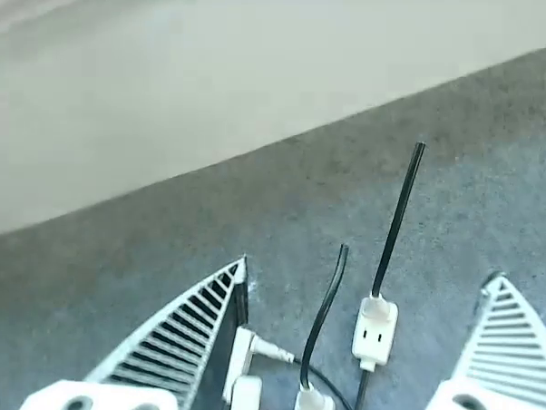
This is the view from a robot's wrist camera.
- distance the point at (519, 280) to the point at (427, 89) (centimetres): 21.9
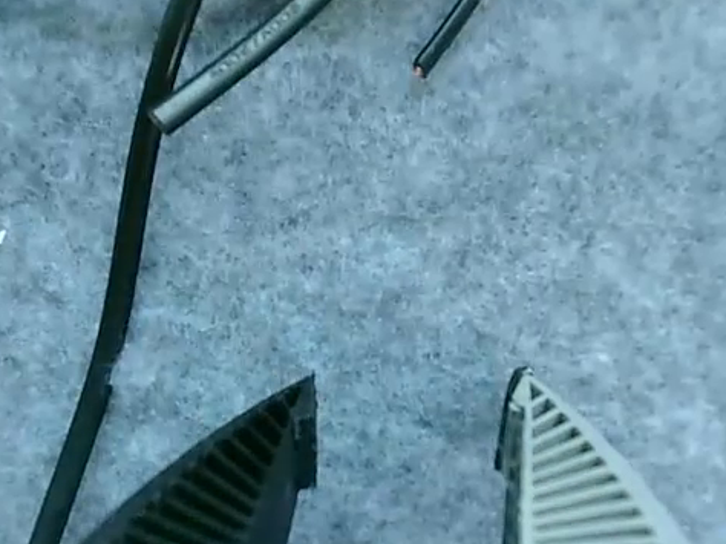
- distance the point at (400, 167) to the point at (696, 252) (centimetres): 5.5
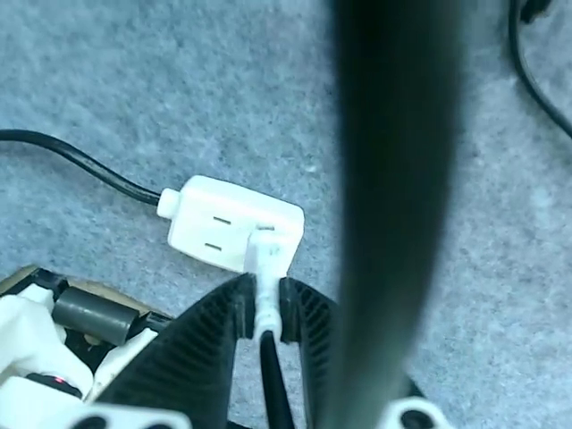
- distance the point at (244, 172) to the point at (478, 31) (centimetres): 9.9
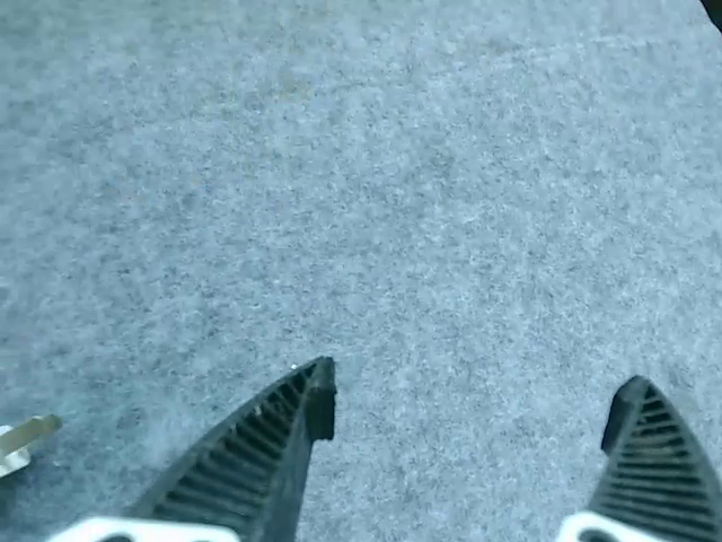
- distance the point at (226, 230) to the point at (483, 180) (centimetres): 13.1
